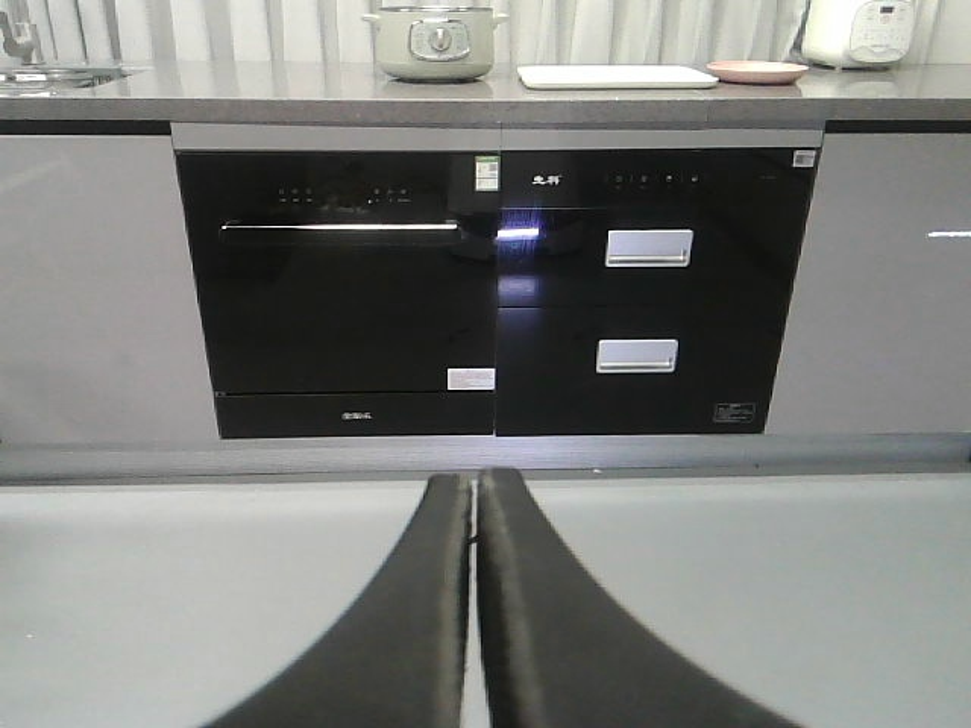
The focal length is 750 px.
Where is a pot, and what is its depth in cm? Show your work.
Position in the image: (422, 41)
Endpoints: (375, 43), (492, 43)
Size in pixels = 492 − 375 = 117 px
Actual size ≈ 23.5 cm
Depth = focal length × actual size / size in pixels = 750 × 23.5 / 117 = 150.6 cm
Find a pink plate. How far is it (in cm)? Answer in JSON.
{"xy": [736, 72], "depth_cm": 150.0}
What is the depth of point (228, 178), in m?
1.371
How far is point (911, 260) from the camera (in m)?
1.480
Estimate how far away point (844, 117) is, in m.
1.348
